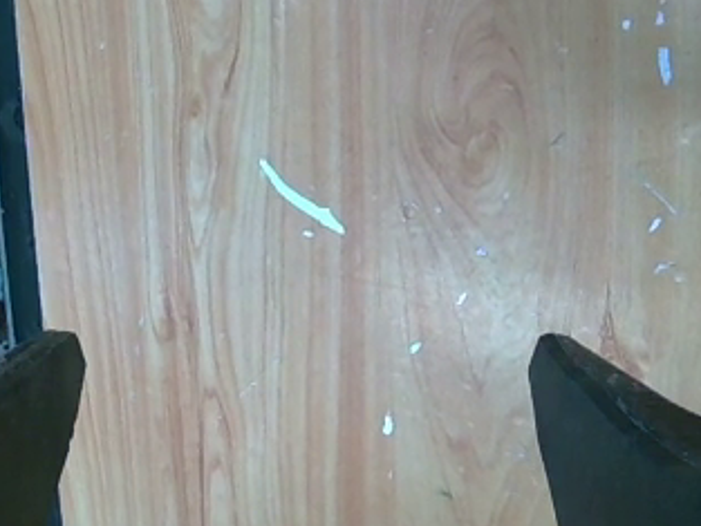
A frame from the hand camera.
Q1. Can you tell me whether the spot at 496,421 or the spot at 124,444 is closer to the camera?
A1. spot at 496,421

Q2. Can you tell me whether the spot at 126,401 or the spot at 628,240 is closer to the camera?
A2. spot at 628,240

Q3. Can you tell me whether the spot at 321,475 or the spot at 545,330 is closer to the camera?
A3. spot at 545,330

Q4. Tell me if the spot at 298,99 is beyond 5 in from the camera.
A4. Yes

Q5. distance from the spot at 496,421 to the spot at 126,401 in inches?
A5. 5.3

